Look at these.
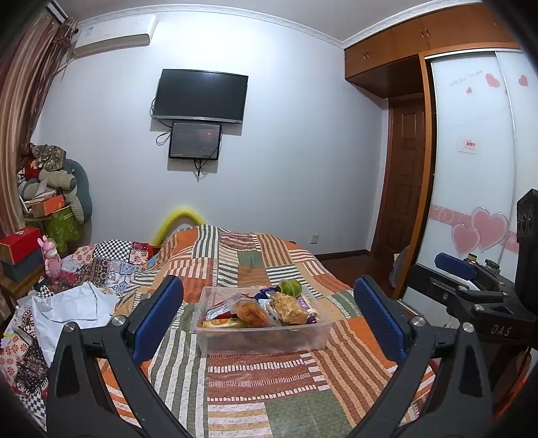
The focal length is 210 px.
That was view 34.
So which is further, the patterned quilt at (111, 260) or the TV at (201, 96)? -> The TV
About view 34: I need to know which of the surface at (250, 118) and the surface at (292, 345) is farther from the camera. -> The surface at (250, 118)
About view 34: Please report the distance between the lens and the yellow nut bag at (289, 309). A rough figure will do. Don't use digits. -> Thirty-five centimetres
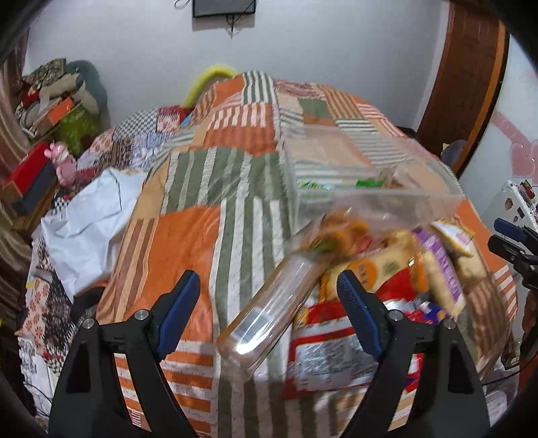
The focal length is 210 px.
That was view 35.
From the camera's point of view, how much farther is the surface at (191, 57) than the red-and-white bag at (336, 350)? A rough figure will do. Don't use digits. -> Ninety centimetres
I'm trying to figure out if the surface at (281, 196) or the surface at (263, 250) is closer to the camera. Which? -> The surface at (263, 250)
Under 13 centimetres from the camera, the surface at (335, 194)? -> No
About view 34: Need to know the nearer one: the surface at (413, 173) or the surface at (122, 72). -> The surface at (122, 72)
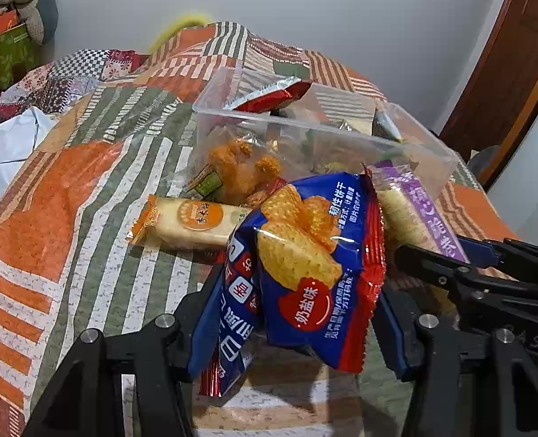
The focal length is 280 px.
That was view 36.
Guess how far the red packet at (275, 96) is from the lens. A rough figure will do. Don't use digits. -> Twenty-five centimetres
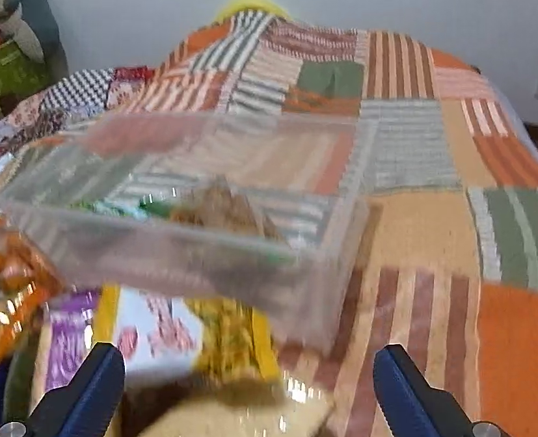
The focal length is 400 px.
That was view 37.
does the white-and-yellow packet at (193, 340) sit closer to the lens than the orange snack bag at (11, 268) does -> Yes
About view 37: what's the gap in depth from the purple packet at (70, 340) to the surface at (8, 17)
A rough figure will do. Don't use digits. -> One hundred thirteen centimetres
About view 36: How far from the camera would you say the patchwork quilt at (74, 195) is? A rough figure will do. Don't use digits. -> Nineteen centimetres
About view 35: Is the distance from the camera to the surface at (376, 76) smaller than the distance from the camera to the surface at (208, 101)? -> No
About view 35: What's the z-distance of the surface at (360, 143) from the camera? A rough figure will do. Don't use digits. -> Forty-nine centimetres
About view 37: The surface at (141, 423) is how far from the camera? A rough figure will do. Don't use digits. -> Sixteen centimetres
